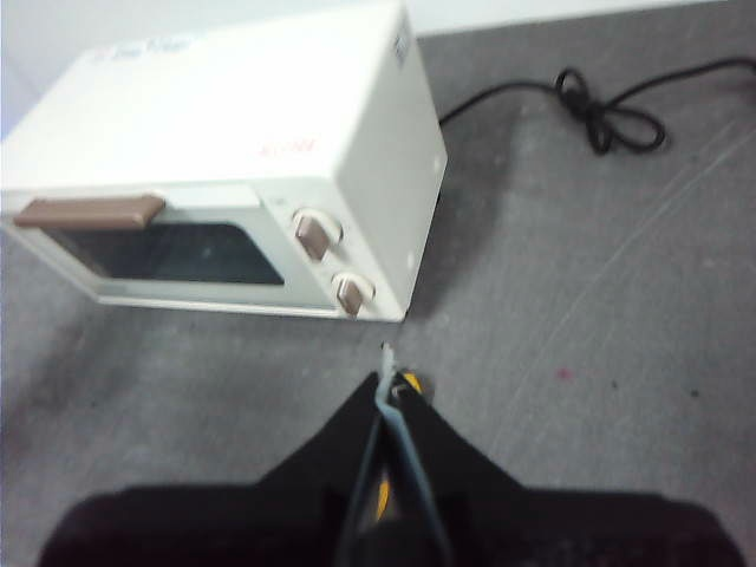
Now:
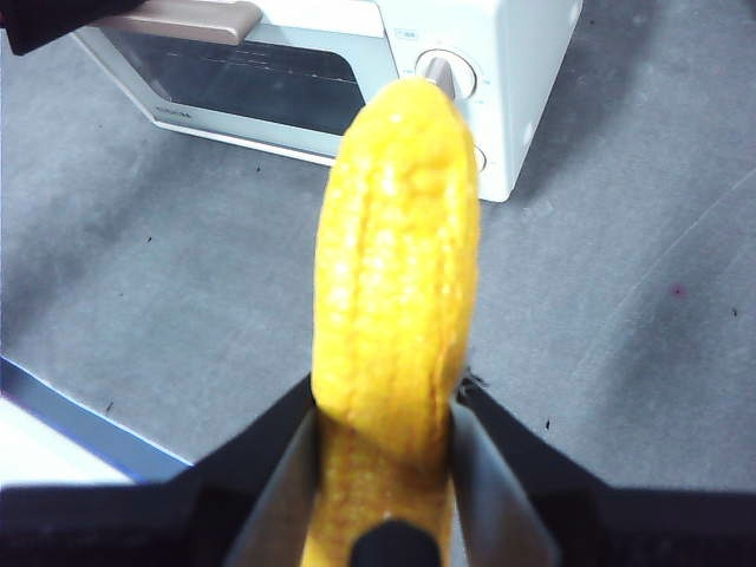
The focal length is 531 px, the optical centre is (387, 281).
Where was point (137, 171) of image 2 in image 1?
[83, 344]
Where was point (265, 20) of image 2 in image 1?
[168, 207]
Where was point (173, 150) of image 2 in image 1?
[116, 321]
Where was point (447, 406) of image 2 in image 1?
moved
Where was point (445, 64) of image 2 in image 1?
[312, 219]
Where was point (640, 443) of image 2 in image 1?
hidden
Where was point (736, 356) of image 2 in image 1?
[622, 425]
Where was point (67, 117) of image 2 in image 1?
[21, 305]
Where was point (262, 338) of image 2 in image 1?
hidden
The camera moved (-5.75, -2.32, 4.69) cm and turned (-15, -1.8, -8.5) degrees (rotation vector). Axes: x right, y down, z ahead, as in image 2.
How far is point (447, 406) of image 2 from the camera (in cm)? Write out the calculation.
In image 1: it moved, so can't triangulate
Depth by eye ~ 11.1 cm
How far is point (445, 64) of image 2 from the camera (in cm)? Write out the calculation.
In image 1: (312, 219)
Lens distortion: small
Corrected for the turn = (312, 219) rotated by (15, 1.8, 8.5) degrees = (346, 61)
Parallax in x = 346 - 445 = -99 px
Pixels from centre = 346 - 387 = -41 px
Depth = (focal length * move right - pixels from centre * move ahead) / parallax = (531 * (-5.75) - (-41) * 4.69) / (-99) = (-3053.25 - (-192.29)) / (-99) = -2860.96 / (-99) = 28.9 cm
